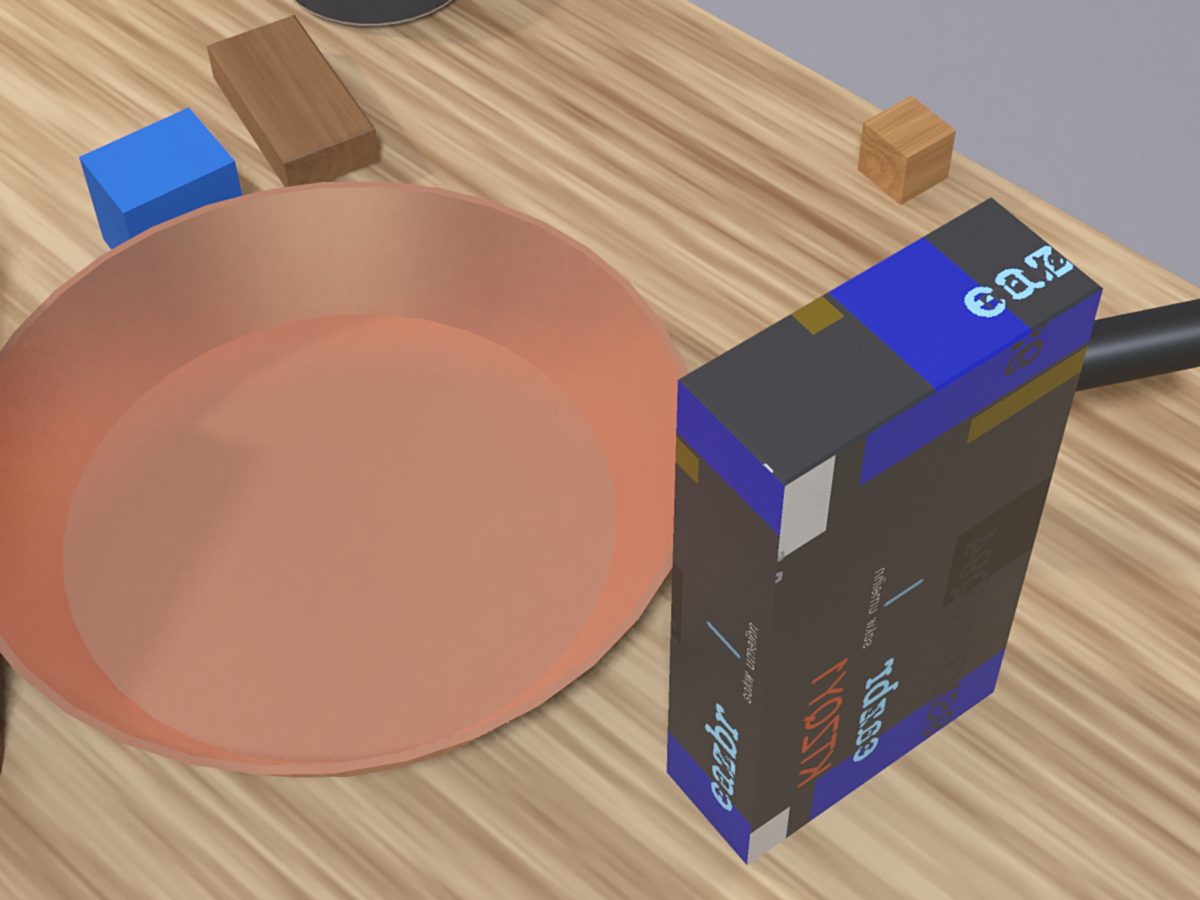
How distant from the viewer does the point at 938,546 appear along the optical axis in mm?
531

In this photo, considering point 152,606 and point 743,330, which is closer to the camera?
point 152,606

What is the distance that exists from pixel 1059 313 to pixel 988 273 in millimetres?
20

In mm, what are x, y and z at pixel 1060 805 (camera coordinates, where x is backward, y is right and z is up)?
(-612, 140, -108)

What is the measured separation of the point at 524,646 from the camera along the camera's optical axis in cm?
64.5

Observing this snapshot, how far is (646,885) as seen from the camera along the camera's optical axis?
1.960 ft

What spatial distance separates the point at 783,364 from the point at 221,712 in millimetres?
248

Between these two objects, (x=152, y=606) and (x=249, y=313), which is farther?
(x=249, y=313)

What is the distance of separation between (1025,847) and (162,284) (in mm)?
350

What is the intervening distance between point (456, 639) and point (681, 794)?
89 mm

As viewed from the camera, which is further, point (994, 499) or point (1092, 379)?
point (1092, 379)

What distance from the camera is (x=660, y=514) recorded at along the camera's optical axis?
0.64 meters

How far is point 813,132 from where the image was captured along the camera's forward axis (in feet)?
2.62

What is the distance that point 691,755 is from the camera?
0.59 meters

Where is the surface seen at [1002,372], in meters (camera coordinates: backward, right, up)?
(-0.485, 0.097, 0.019)

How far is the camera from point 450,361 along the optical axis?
2.362ft

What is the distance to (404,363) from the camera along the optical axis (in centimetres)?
72.0
